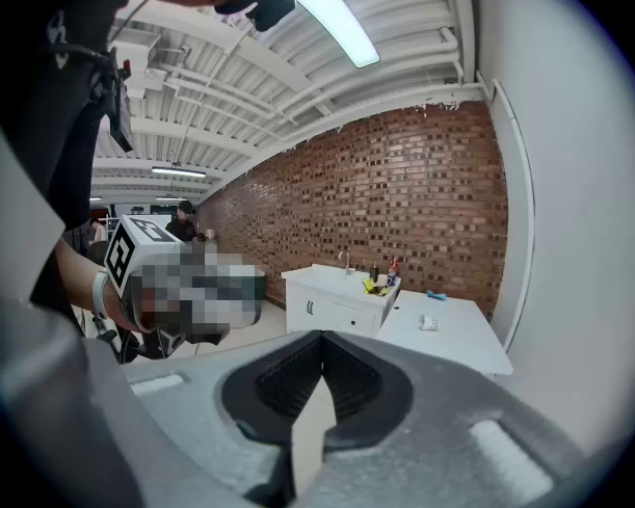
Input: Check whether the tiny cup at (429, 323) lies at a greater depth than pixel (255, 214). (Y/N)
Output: N
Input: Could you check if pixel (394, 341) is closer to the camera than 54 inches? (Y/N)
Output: Y
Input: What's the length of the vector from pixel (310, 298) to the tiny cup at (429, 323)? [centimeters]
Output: 96.4 centimeters
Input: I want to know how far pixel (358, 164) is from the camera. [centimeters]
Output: 144.4 centimeters
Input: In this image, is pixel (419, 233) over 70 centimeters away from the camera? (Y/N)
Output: Y
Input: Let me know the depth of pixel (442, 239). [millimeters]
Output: 1050 millimeters
